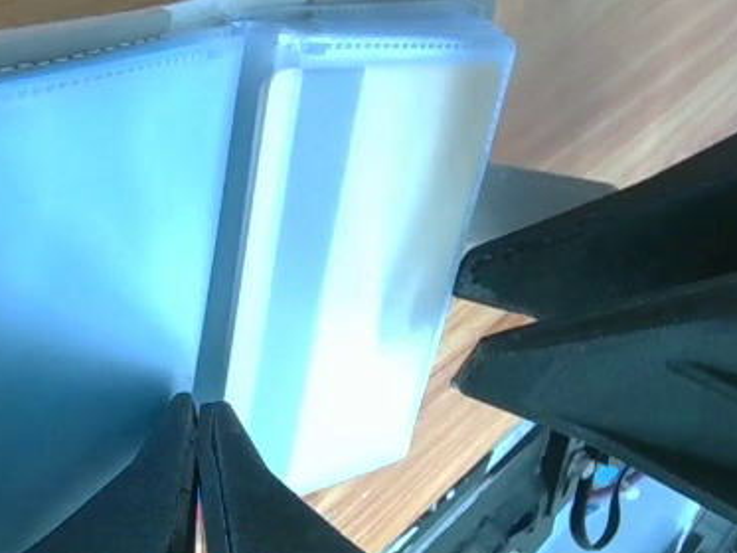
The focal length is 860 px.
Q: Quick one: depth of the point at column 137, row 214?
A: Close to 11.8 centimetres.
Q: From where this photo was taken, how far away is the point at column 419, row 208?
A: 16.7 centimetres.
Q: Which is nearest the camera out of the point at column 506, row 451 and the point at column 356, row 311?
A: I'd say the point at column 356, row 311.
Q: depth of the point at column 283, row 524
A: The depth is 8.7 centimetres.
